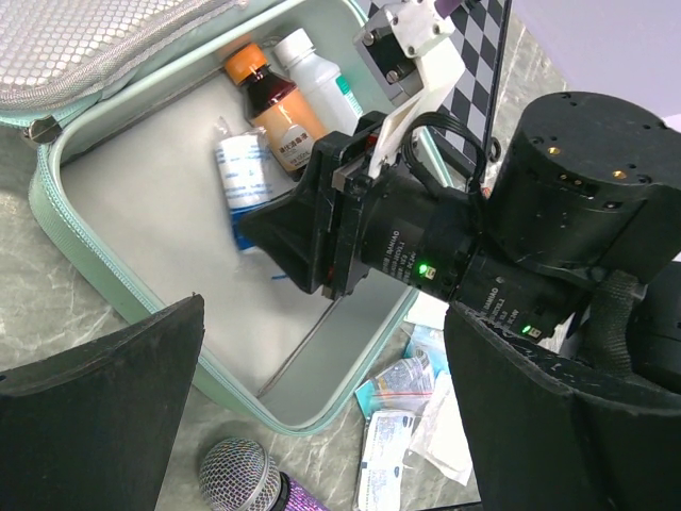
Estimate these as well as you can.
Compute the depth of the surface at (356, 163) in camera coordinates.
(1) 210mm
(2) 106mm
1
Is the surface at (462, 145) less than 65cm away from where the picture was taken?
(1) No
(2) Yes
2
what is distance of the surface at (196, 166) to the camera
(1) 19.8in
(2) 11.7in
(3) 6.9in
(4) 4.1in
2
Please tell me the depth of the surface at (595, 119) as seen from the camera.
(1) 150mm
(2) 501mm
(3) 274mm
1
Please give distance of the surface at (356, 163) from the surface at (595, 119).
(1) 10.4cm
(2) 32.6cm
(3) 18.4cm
1
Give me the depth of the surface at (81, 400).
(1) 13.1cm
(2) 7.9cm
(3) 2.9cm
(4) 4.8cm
2
